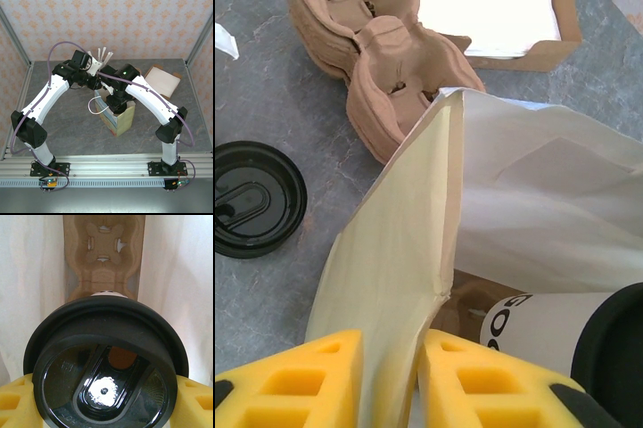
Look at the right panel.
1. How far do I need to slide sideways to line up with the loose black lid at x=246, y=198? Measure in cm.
11.9 cm left.
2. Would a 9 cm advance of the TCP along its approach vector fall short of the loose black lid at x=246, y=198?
Yes.
